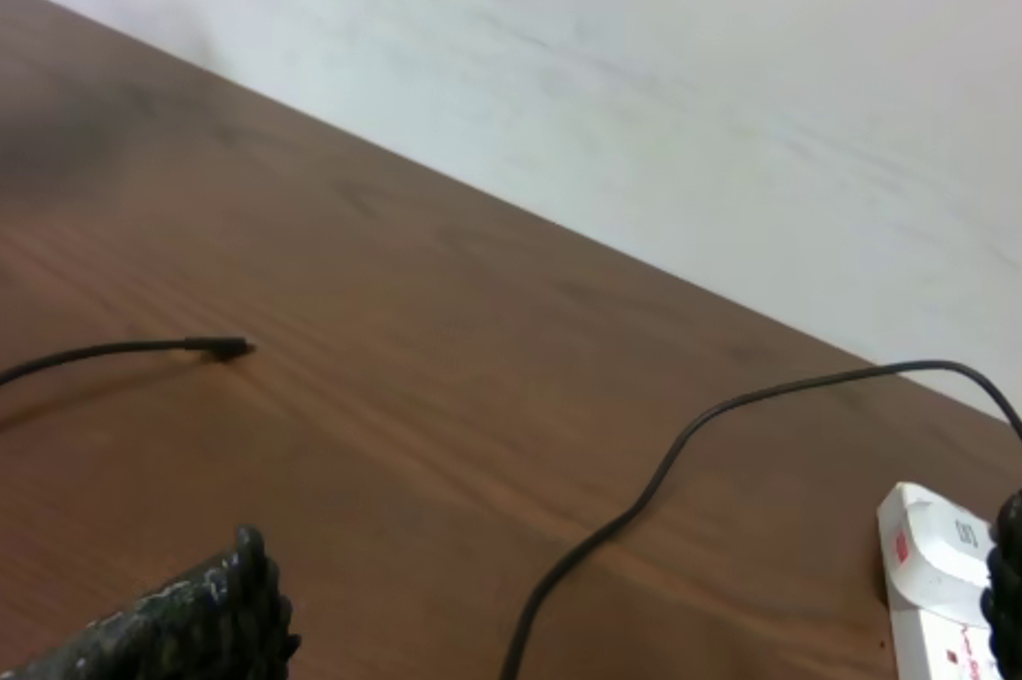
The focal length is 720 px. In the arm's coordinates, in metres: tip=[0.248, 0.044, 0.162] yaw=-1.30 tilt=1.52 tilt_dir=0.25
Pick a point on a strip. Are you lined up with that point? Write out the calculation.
Strip: at (946, 601)
Going straight down, the gripper lands: below the image
Error right in the image ≈ 0.200 m
Error up in the image ≈ 0.164 m
Image right, in the arm's axes = (cos(yaw), sin(yaw)) = (cos(-1.30), sin(-1.30)) = (0.267, -0.964)
Image up, in the arm's axes = (-sin(yaw), cos(yaw)) = (0.964, 0.267)
Move = error right · image right + error up · image up = 0.200 · (0.267, -0.964) + 0.164 · (0.964, 0.267) = (0.211, -0.149) m
New position = tip + move = (0.248, 0.044) + (0.211, -0.149) = (0.459, -0.105) m
Distance to move = √(0.211² + (-0.149)²) = 0.258 m
Lined up (within 0.02 m)? 0.258 ≥ 0.02, so no
